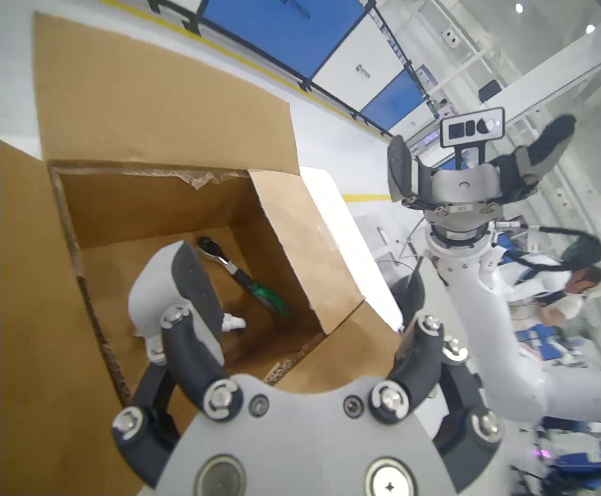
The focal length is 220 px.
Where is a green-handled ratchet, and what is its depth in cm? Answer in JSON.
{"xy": [245, 276], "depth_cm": 38.7}
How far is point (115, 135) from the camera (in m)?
0.18
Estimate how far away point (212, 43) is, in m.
1.83
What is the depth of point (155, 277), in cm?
8.5
